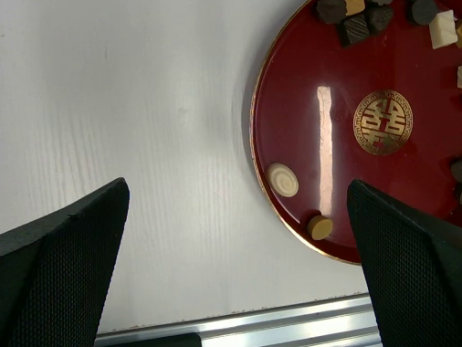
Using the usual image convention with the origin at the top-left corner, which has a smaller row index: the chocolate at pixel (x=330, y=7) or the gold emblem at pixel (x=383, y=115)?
the chocolate

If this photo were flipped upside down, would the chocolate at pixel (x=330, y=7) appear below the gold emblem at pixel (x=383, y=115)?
yes

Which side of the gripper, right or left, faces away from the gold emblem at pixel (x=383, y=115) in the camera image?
left

